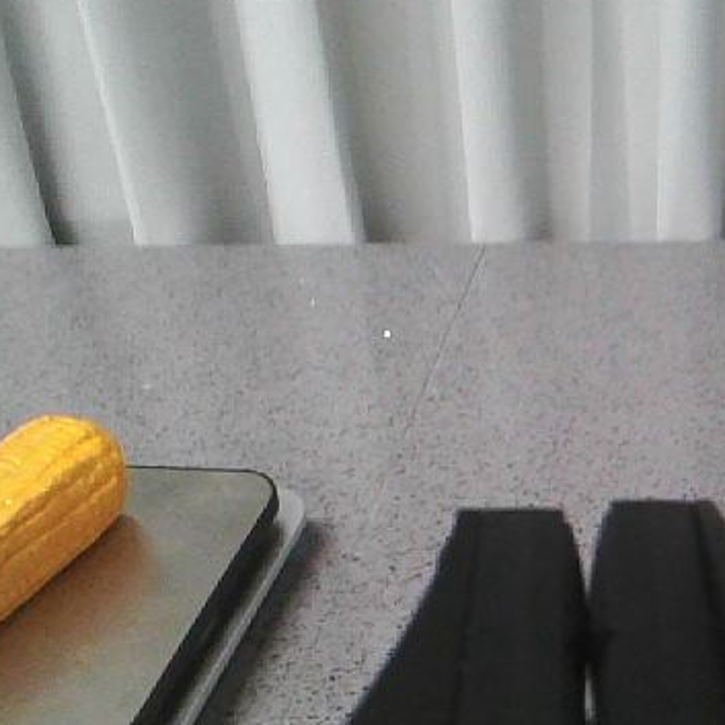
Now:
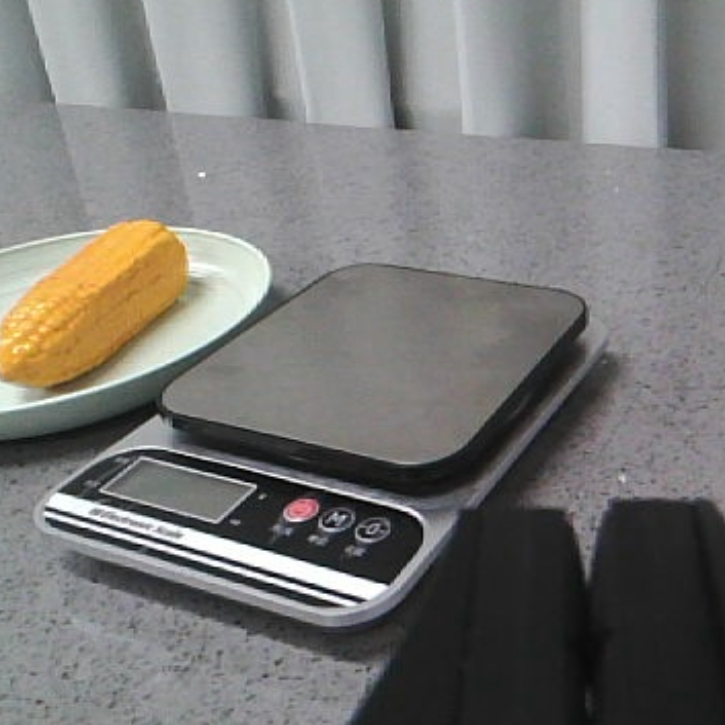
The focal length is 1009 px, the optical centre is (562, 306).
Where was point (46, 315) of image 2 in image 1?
out of view
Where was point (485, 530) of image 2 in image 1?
on the gripper
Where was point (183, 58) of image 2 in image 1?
out of view
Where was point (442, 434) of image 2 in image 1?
[109, 707]
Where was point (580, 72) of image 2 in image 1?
[261, 167]
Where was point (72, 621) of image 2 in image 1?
out of view
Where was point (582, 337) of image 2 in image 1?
[278, 519]
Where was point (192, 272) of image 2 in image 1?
out of view
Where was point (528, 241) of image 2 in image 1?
[216, 382]
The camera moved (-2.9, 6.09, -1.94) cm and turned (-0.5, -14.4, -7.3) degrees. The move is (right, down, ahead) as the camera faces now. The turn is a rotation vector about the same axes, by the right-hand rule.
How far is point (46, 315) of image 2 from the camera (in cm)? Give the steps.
Same point in image 1: out of view, so can't triangulate
Depth ≈ 45.9 cm
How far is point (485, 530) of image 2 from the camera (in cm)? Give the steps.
Same point in image 1: it moves with the camera, so can't triangulate
Depth ≈ 10.2 cm
